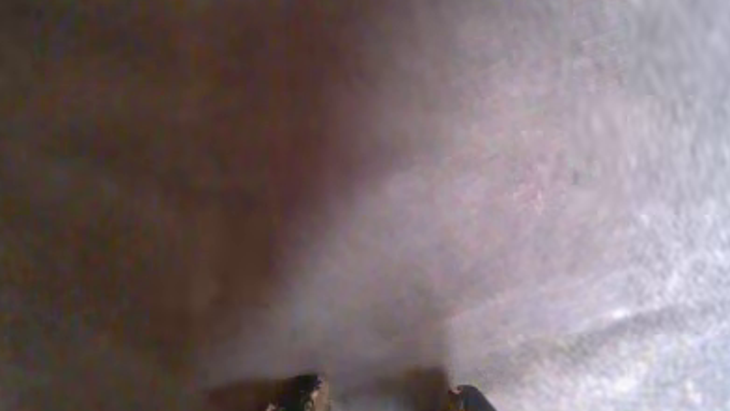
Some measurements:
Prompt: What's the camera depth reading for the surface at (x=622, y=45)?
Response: 95 mm

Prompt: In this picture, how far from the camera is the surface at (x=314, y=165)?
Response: 90 mm

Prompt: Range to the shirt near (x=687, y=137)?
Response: 101 mm

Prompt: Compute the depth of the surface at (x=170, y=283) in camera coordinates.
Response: 90 mm

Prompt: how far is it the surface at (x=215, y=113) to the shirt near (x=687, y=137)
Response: 77 mm

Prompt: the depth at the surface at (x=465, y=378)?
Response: 103 mm

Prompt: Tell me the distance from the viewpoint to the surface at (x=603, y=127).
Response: 97 mm

